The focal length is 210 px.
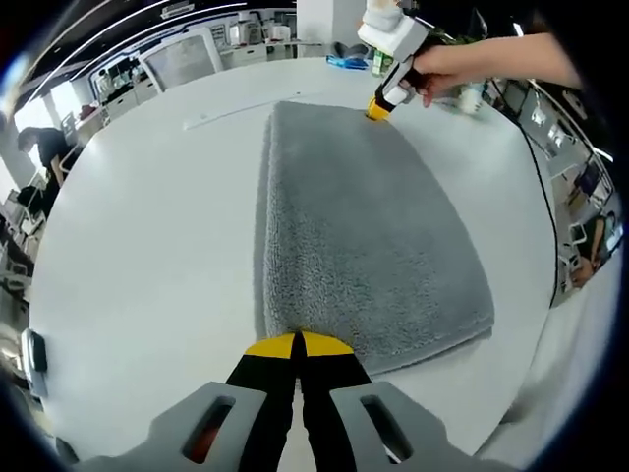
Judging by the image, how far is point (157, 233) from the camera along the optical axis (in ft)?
0.539

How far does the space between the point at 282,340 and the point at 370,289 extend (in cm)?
6.1

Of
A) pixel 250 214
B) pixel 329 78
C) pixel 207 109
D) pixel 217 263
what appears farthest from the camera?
pixel 329 78

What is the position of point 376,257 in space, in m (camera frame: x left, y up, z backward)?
(-0.047, -0.012, -0.134)

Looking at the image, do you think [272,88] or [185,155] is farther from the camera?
[272,88]

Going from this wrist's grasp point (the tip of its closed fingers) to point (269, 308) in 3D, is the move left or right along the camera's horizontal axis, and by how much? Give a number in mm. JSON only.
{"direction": "left", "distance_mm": 19}

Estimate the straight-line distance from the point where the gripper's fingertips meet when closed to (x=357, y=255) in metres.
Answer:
0.054

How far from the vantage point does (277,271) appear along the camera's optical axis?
12.5 centimetres

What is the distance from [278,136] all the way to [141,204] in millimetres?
183

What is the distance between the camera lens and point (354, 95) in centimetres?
36.5

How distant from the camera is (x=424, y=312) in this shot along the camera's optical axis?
0.370 feet

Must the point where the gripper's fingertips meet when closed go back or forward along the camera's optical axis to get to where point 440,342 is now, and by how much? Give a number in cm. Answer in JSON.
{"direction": "back", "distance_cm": 2.2}

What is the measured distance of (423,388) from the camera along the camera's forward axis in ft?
0.323

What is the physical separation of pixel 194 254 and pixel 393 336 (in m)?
0.159

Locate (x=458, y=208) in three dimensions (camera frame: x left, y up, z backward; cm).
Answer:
(-17.0, 3.4, -18.8)

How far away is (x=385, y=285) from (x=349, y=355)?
5.7cm

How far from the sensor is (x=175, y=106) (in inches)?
14.99

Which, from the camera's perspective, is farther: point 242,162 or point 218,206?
point 242,162

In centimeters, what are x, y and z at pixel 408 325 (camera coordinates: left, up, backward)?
(-6.2, -5.3, -10.8)

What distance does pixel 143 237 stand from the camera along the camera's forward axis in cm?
16.1

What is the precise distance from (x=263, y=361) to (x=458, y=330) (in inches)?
4.97

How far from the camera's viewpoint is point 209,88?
1.462ft

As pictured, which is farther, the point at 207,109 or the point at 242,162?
the point at 207,109

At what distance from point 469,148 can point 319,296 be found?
0.403 metres

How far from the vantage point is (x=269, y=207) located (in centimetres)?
15.6

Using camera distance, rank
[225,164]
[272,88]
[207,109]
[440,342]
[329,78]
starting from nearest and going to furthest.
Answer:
[440,342], [225,164], [207,109], [272,88], [329,78]

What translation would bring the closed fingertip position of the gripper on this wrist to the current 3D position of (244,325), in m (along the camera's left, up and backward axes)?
(0.039, -0.007, -0.001)
